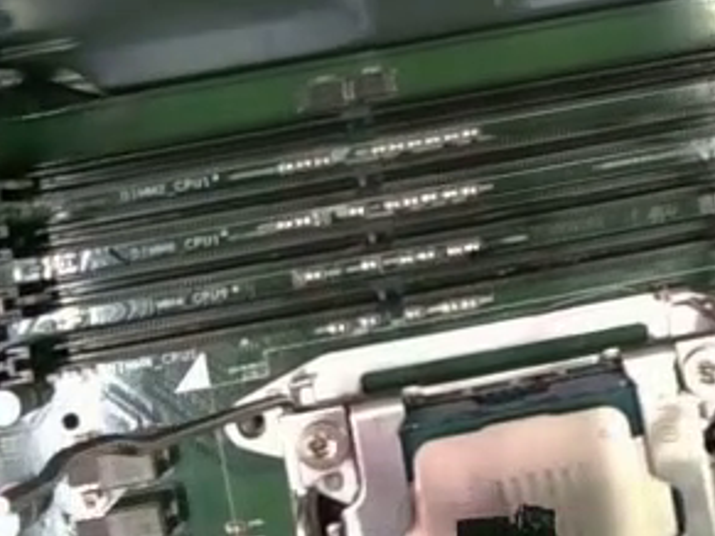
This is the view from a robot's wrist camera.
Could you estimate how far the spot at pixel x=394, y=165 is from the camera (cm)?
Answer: Around 17.6 cm
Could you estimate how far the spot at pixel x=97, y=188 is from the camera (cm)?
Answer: Around 17.8 cm
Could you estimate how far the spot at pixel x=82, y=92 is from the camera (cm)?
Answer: Around 17.9 cm
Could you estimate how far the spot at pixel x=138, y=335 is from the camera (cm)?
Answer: Around 18.1 cm
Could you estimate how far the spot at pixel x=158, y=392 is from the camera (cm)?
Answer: Around 18.2 cm
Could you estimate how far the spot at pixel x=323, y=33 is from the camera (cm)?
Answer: Around 16.7 cm
